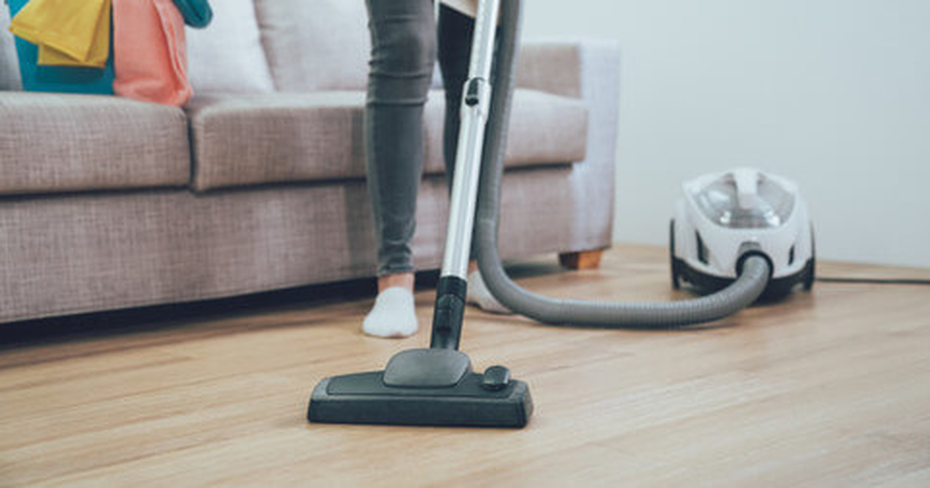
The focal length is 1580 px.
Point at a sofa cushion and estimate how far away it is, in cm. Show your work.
Location: (340, 136)
Endpoints: (196, 140), (584, 128)
Size in the image = √((584 − 196)² + (140 − 128)²) = 388 px
True size ≈ 70.4 cm
Depth = focal length × true size / size in the image = 1580 × 70.4 / 388 = 286.7 cm
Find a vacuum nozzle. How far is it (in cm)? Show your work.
Location: (423, 394)
Endpoints: (310, 396), (527, 394)
Size in the image = √((527 − 310)² + (396 − 394)²) = 217 px
True size ≈ 29.2 cm
Depth = focal length × true size / size in the image = 1580 × 29.2 / 217 = 212.6 cm
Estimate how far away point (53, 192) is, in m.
2.617
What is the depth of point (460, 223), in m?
2.221
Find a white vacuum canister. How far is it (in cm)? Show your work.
Location: (741, 231)
Endpoints: (671, 229), (812, 233)
Size in the image = √((812 − 671)² + (233 − 229)²) = 141 px
True size ≈ 26.6 cm
Depth = focal length × true size / size in the image = 1580 × 26.6 / 141 = 298.1 cm
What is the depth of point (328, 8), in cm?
352.9
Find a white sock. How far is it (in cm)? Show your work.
Location: (392, 314)
Endpoints: (369, 334), (411, 295)
Size in the image = √((411 − 369)² + (334 − 295)²) = 57 px
True size ≈ 9.8 cm
Depth = focal length × true size / size in the image = 1580 × 9.8 / 57 = 271.6 cm
